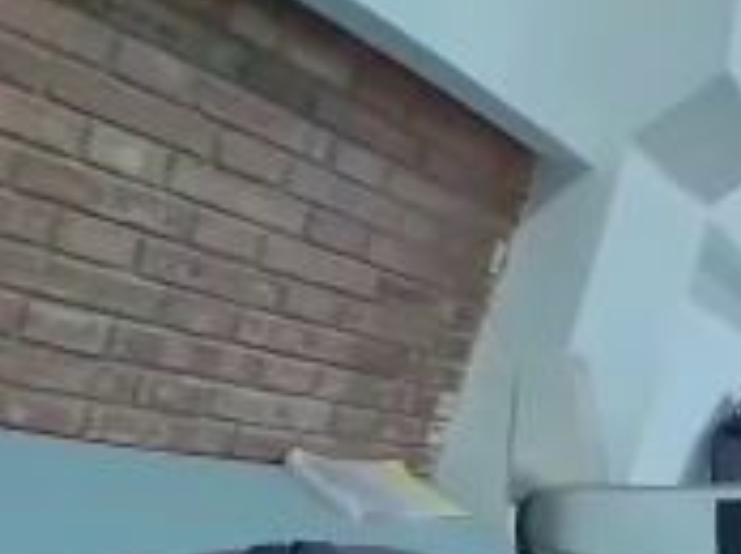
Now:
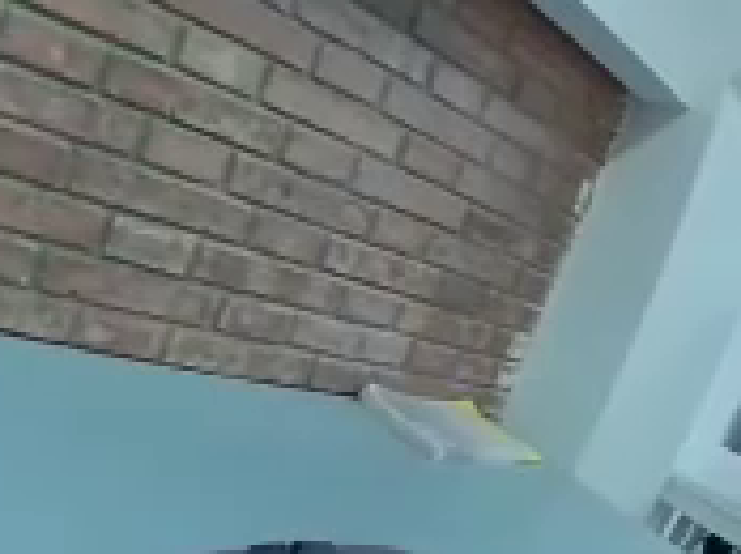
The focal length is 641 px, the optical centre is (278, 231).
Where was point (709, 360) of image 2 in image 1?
[641, 402]
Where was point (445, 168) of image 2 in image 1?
[353, 240]
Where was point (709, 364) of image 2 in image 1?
[642, 406]
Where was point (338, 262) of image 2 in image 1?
[252, 334]
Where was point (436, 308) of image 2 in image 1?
[355, 374]
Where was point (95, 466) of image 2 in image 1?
[5, 534]
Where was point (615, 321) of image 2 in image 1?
[535, 376]
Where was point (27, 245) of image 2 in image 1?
out of view
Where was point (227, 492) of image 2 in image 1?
out of view
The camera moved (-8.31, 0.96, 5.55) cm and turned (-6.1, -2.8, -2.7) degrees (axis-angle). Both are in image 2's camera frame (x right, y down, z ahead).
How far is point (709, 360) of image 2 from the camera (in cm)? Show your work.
Same point in image 1: (641, 402)
Lens distortion: too large to triangulate
Depth by eye ≈ 119.2 cm
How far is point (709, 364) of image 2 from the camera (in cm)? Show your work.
Same point in image 1: (642, 406)
Lens distortion: too large to triangulate
Depth by eye ≈ 119.7 cm
